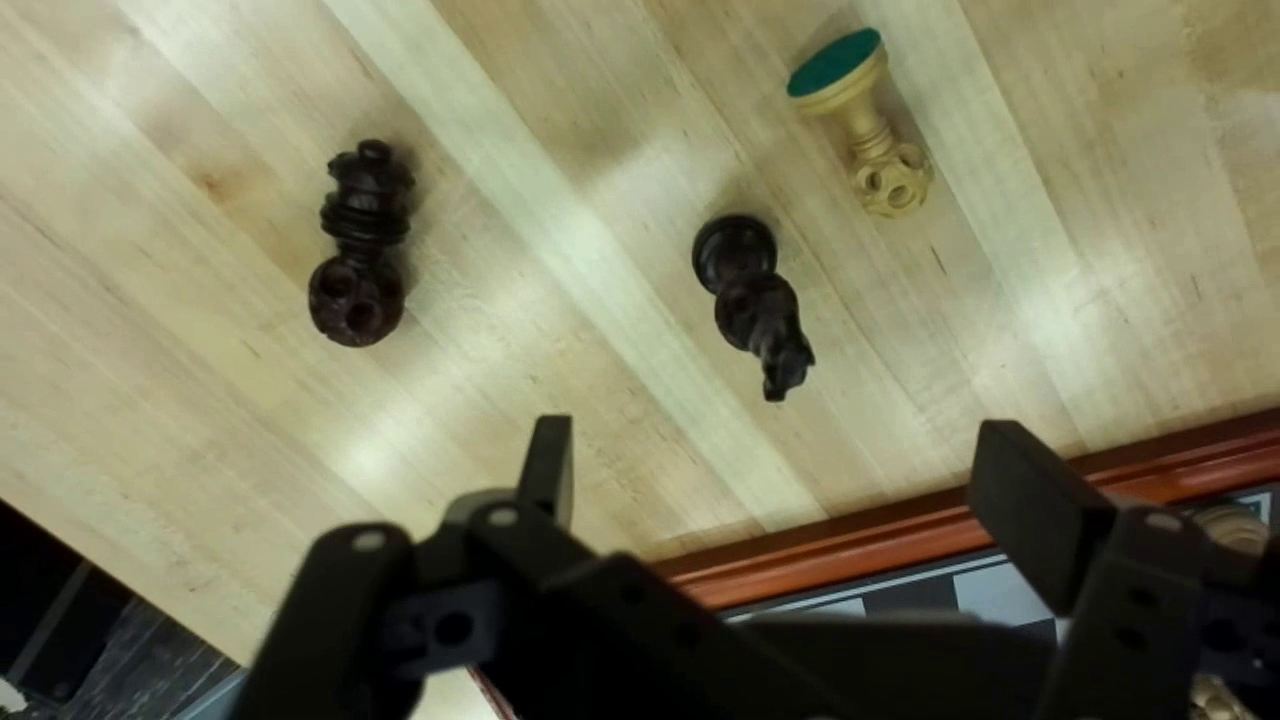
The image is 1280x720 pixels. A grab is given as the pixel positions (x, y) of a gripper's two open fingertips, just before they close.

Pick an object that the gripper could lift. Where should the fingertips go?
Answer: [[695, 341], [836, 294]]

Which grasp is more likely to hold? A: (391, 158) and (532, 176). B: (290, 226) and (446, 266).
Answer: B

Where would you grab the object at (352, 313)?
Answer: [[298, 221], [444, 248]]

